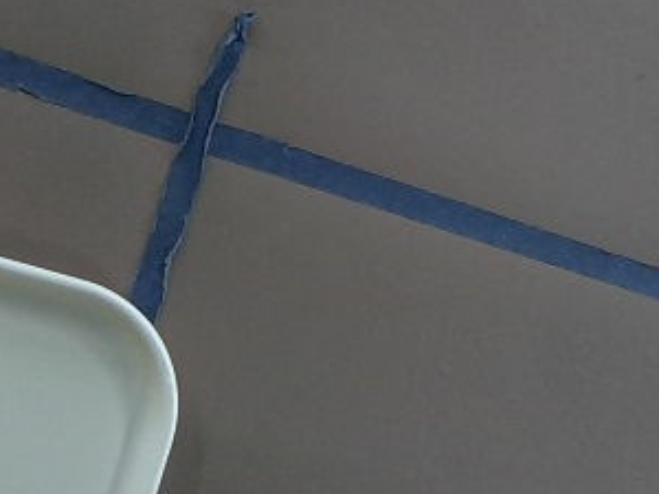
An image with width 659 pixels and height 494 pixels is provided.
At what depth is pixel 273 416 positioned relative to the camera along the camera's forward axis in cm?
30.0

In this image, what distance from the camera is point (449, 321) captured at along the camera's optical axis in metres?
0.315

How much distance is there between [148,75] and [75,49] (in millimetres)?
21

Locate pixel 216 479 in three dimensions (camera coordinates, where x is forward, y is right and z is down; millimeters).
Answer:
(295, -31, 65)

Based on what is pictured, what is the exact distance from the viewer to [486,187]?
0.318 meters

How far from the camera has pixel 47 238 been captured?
0.283 m

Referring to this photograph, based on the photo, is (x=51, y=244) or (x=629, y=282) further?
(x=629, y=282)

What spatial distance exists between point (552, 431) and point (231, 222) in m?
0.121

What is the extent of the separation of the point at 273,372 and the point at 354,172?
6.3 centimetres

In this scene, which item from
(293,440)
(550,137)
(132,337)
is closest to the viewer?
(132,337)

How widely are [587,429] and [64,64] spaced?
19.4 cm

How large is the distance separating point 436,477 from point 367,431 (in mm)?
26

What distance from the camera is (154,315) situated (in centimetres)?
29.1

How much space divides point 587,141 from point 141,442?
0.166m

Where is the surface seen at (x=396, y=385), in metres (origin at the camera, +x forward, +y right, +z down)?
(0.310, 0.020, 0.041)

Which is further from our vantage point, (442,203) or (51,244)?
(442,203)

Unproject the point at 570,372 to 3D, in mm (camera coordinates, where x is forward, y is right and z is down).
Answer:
(326, 76, 40)

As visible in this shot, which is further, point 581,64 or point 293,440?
point 581,64

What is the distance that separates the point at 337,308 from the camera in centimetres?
30.5

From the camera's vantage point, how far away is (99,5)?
0.941ft

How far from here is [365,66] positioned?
0.308 meters

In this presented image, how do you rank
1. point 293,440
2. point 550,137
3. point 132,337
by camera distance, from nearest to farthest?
point 132,337 < point 293,440 < point 550,137

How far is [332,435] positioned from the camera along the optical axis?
0.998 feet
